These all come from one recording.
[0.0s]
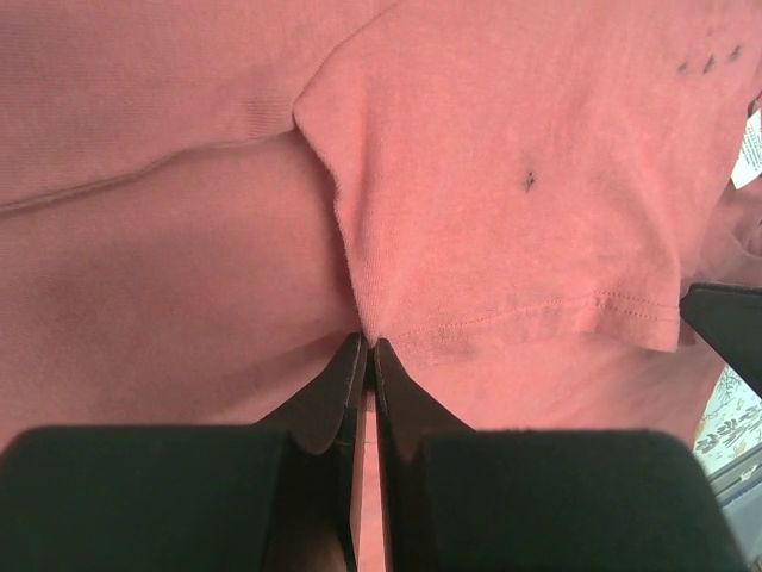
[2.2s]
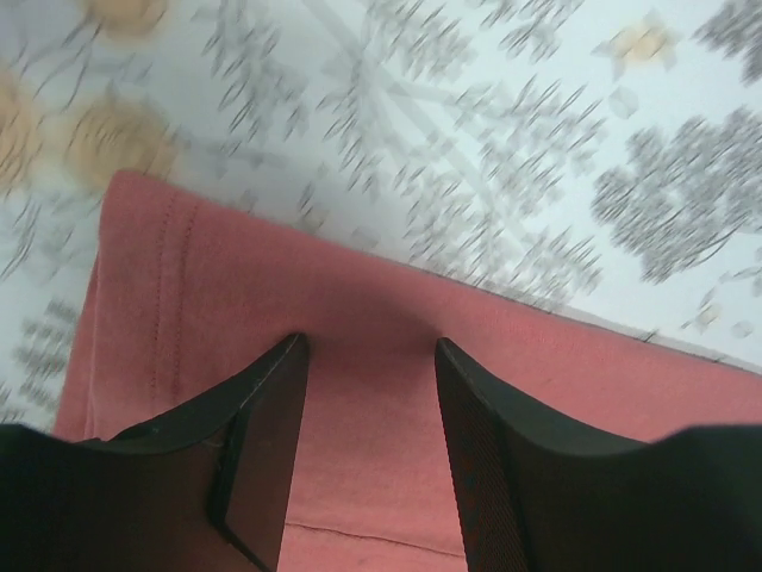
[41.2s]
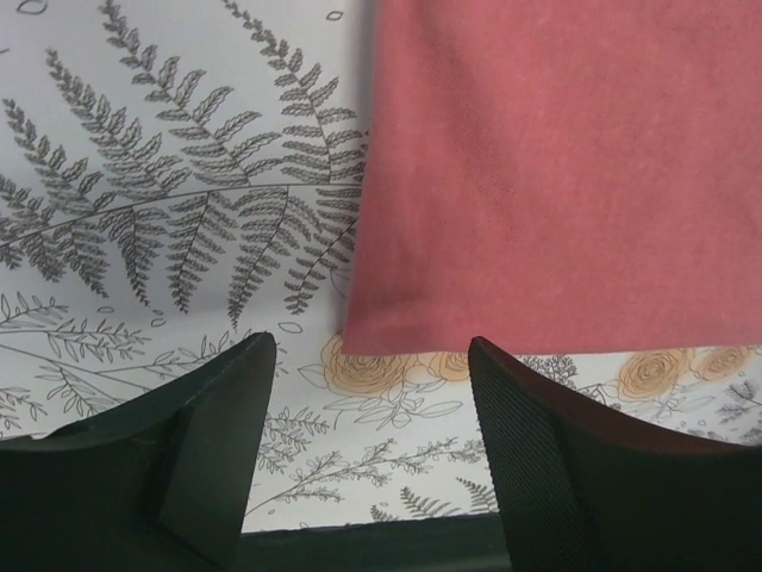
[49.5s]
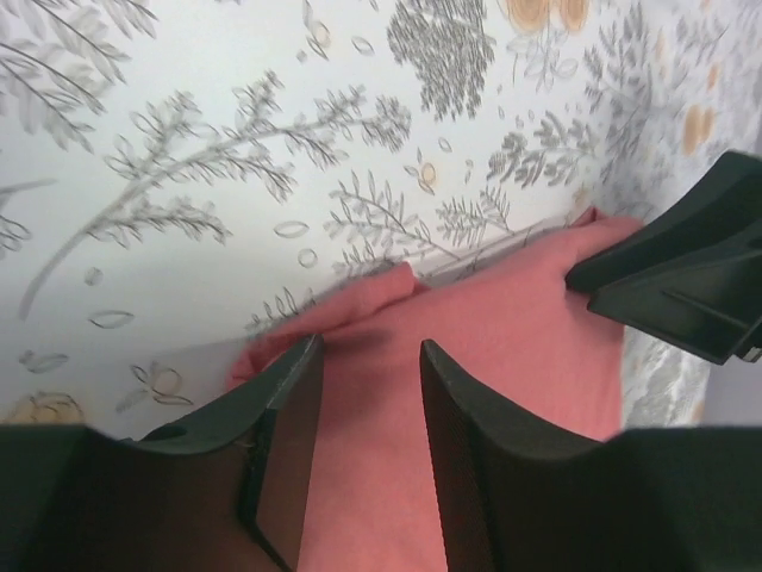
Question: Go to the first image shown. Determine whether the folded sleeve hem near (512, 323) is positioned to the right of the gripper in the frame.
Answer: yes

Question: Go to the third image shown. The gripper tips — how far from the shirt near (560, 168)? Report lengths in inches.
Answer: approximately 3.4 inches

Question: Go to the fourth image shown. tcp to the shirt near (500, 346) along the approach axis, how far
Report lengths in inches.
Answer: approximately 1.3 inches

